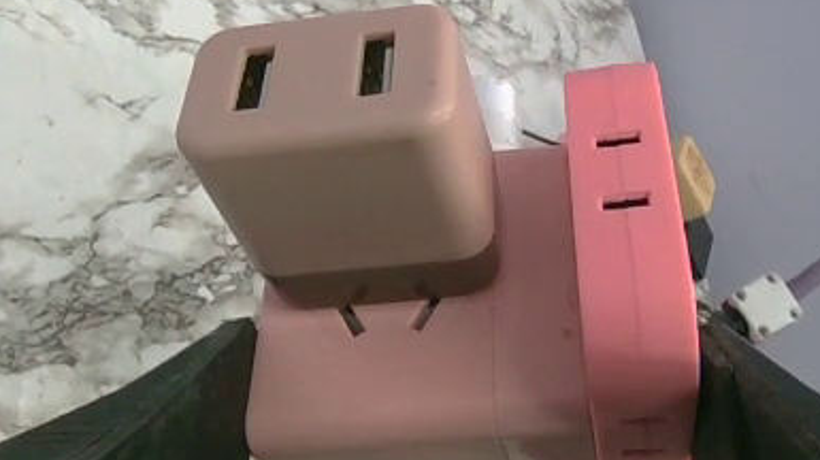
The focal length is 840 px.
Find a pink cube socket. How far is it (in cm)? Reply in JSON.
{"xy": [414, 422], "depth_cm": 13.1}
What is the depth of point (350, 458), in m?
0.136
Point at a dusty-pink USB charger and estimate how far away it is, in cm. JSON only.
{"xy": [341, 154], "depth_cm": 11.3}
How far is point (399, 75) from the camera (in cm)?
11.6
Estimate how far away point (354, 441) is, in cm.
13.2
